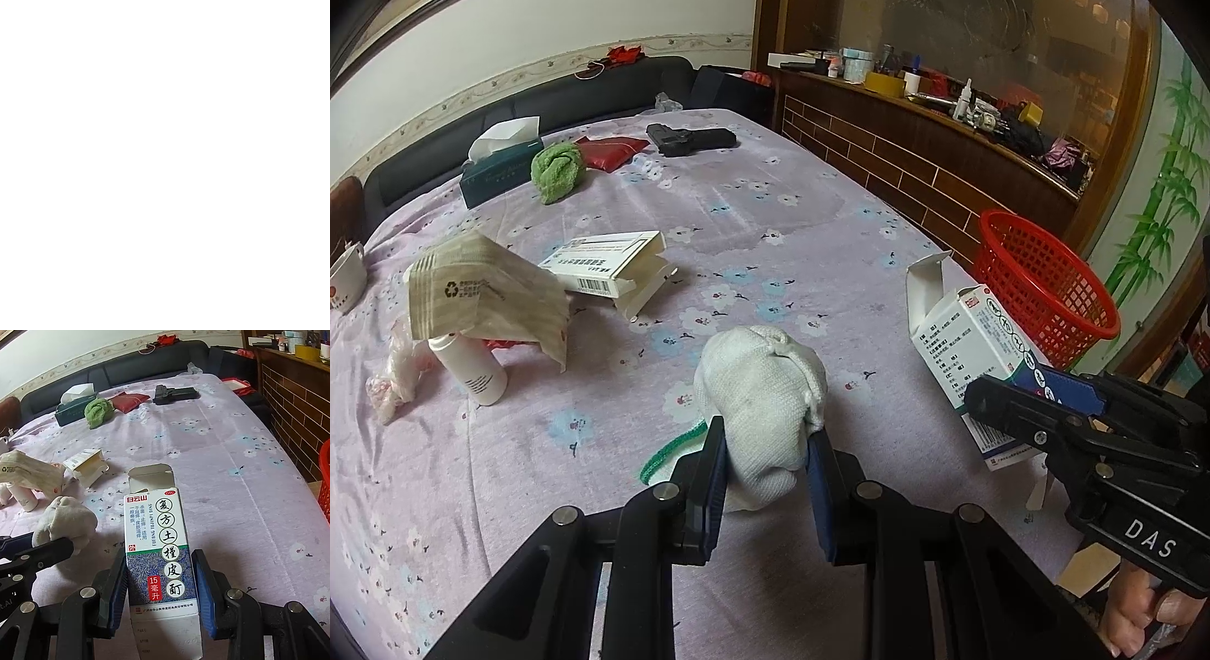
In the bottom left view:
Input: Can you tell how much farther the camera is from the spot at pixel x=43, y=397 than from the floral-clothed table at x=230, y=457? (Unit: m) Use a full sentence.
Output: In this image, the spot at pixel x=43, y=397 is behind the floral-clothed table at x=230, y=457 by roughly 1.199 meters.
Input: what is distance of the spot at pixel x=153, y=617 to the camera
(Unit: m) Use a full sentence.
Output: The spot at pixel x=153, y=617 appears at a camera distance of 0.088 meters.
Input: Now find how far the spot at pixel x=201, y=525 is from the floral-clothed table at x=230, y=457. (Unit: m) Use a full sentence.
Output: distance from the floral-clothed table at x=230, y=457 to the spot at pixel x=201, y=525 is roughly 0.120 meters
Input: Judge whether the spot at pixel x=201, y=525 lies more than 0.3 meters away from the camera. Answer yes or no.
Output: no
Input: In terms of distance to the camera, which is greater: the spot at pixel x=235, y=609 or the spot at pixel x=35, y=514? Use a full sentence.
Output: When the spot at pixel x=235, y=609 and the spot at pixel x=35, y=514 are compared by camera distance, the farther is the spot at pixel x=35, y=514.
